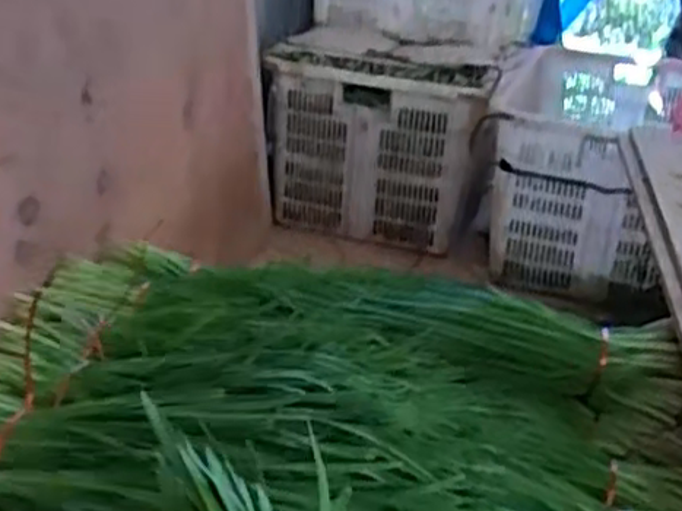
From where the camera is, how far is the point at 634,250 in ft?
5.360

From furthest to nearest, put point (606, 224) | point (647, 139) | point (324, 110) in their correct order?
point (324, 110), point (606, 224), point (647, 139)

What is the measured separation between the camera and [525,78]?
1995mm

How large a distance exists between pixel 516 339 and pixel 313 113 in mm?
949

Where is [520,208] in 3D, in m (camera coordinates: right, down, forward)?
(0.322, -0.085, 1.686)

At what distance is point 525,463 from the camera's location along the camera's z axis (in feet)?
2.746

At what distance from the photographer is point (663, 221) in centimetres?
110.1

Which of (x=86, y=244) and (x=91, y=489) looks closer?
(x=91, y=489)

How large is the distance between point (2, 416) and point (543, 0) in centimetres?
178.2

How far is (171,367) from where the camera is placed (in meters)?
0.856

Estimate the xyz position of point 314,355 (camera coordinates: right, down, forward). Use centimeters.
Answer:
(-2.3, 8.7, 81.4)

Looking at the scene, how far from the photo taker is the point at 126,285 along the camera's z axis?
1039mm

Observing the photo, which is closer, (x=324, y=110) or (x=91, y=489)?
(x=91, y=489)

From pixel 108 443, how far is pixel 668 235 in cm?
66.0

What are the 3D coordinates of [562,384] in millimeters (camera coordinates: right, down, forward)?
(236, 137, 996)

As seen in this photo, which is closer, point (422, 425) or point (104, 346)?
point (422, 425)

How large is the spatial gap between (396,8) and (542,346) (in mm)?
1047

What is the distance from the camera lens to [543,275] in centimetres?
172.4

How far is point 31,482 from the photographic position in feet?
2.236

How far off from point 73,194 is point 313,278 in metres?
0.325

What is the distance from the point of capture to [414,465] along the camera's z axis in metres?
0.710

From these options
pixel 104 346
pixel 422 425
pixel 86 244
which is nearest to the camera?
pixel 422 425

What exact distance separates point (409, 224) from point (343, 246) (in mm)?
143
